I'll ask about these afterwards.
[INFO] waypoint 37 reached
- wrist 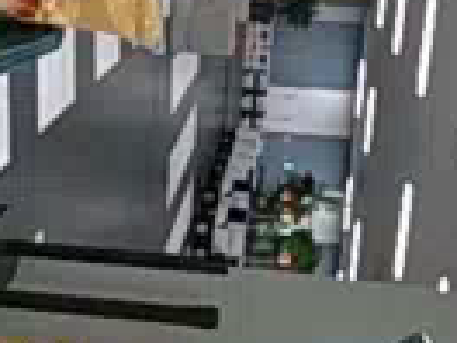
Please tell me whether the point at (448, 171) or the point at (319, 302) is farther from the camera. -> The point at (448, 171)
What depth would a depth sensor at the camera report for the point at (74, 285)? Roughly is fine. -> 10 feet
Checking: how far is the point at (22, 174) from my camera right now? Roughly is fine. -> 10 feet
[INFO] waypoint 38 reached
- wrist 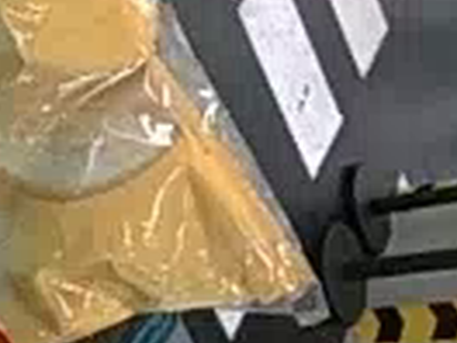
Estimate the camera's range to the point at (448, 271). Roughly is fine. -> 8 feet
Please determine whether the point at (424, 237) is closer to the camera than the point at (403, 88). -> Yes
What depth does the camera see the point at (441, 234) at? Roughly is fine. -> 9 feet
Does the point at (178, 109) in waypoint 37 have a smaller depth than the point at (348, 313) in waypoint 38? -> No
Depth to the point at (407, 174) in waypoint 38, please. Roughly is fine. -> 11 feet
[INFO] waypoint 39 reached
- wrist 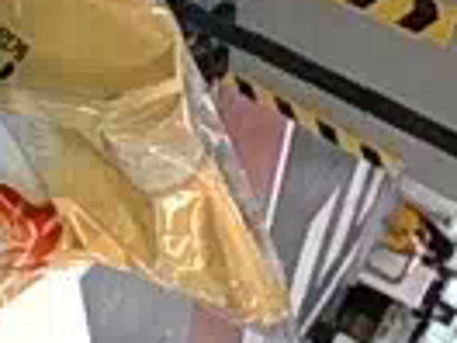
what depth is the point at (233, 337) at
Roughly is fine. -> 20 feet
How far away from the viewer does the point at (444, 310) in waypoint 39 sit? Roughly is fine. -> 46 feet
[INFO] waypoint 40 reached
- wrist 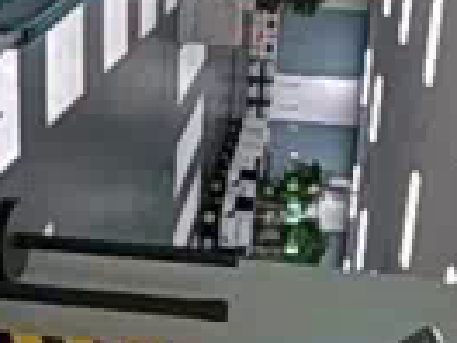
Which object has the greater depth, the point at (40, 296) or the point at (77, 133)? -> The point at (77, 133)
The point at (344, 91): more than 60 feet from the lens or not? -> No
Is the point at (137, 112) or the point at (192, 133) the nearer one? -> The point at (137, 112)
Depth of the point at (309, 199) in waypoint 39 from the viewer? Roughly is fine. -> 19 feet
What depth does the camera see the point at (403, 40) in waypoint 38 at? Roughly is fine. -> 12 feet
